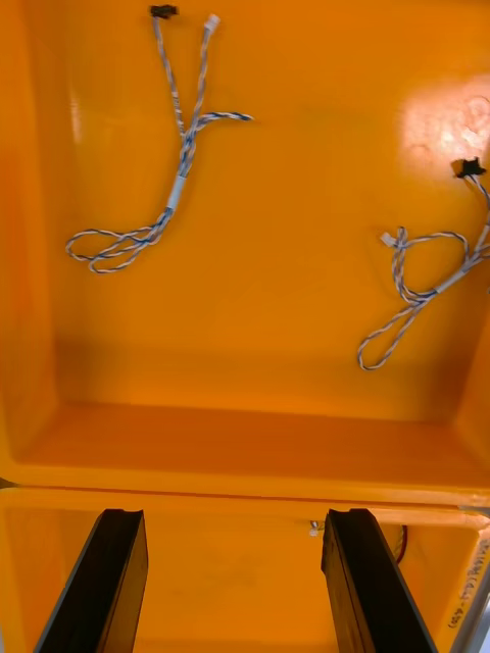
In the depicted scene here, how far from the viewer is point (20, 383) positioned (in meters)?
0.243

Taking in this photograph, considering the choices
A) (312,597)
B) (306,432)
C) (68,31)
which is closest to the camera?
(68,31)

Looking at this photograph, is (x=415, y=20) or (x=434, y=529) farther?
(x=434, y=529)

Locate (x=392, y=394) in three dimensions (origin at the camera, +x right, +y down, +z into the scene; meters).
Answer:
(0.117, 0.051, 0.300)

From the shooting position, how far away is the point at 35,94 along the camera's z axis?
0.225 m

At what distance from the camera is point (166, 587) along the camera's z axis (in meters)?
0.370

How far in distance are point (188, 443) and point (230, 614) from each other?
232 mm

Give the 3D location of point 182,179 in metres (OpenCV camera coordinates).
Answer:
(-0.032, -0.087, 0.236)

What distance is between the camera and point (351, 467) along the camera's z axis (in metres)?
0.262

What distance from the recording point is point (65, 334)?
10.91 inches

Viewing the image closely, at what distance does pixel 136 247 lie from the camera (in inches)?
10.06

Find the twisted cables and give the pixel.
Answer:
(177, 192)

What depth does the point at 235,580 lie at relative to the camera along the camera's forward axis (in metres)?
0.369

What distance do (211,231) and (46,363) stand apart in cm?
14.3

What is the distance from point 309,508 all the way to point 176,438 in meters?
0.098

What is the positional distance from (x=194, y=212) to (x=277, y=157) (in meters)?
0.060

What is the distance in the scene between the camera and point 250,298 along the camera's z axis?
270 millimetres

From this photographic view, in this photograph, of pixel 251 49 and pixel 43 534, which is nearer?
pixel 251 49
